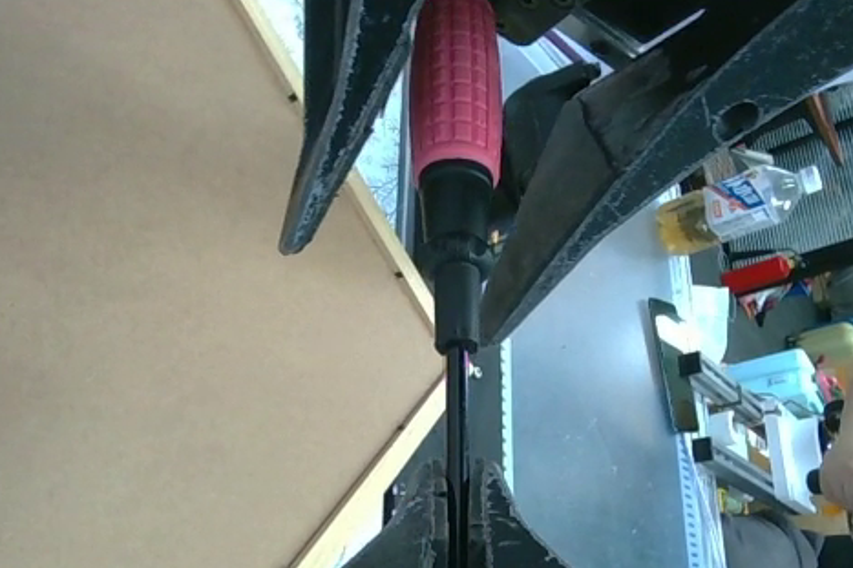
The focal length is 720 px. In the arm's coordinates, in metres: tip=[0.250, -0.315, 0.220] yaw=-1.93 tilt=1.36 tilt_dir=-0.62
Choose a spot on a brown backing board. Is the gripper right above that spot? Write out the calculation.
Brown backing board: pixel (132, 400)
Where the gripper would land: (52, 565)
Offset right in the image: about 0.019 m
Offset up in the image: about 0.074 m
Image right, in the arm's axes = (cos(yaw), sin(yaw)) = (cos(-1.93), sin(-1.93)) = (-0.352, -0.936)
Image up, in the arm's axes = (-sin(yaw), cos(yaw)) = (0.936, -0.352)
Move = offset right * image right + offset up * image up = 0.019 * (-0.352, -0.936) + 0.074 * (0.936, -0.352) = (0.063, -0.044) m
Goal = tip + move = (0.250, -0.315) + (0.063, -0.044) = (0.313, -0.359) m
Length of the move = sqrt(0.063^2 + (-0.044)^2) = 0.077 m
Lined up (within 0.02 m)? 0.077 >= 0.02, so no
